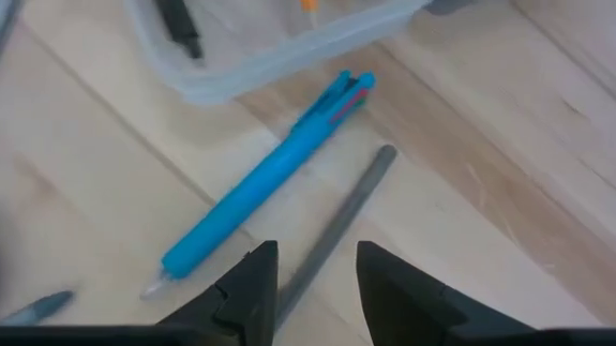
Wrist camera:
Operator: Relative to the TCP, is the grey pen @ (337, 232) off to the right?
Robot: yes
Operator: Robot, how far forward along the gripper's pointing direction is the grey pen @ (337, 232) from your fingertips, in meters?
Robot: 0.053 m
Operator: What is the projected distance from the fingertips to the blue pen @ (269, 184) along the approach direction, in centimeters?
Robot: 5.1 cm
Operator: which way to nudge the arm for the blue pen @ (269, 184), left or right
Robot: left
